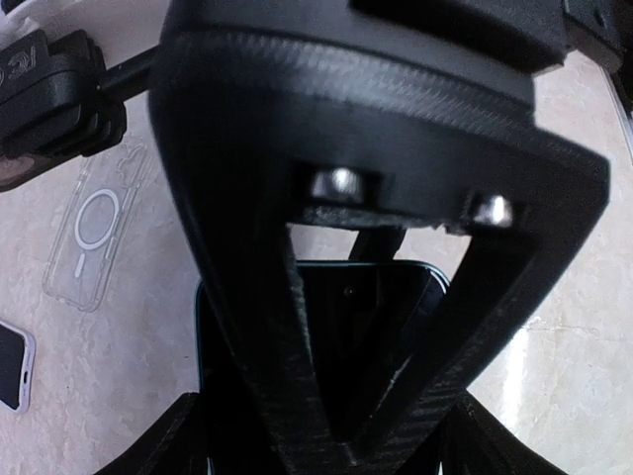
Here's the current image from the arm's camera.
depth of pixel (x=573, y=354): 0.165 m
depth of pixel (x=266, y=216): 0.039 m
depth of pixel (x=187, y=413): 0.081 m
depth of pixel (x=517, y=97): 0.035 m
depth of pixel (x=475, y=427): 0.071 m
